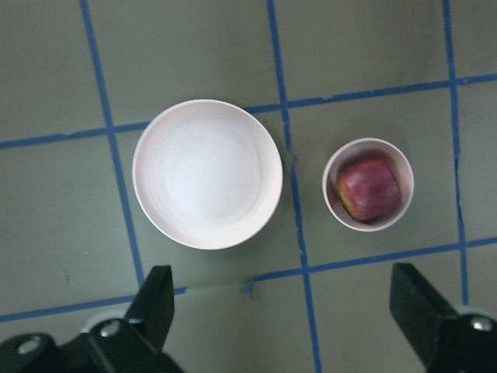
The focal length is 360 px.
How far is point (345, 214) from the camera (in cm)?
48.7
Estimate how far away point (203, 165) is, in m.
0.498
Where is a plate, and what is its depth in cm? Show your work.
Location: (206, 174)
Edges: (132, 174), (283, 174)
Size in pixels = 283 − 132 = 151 px
True size ≈ 19.7 cm
Depth = focal length × true size ÷ size in pixels = 360 × 19.7 ÷ 151 = 47.0 cm
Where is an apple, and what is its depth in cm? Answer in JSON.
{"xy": [370, 189], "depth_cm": 45.1}
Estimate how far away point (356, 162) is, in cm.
50.7
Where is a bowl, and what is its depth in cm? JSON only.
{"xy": [334, 203], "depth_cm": 48.5}
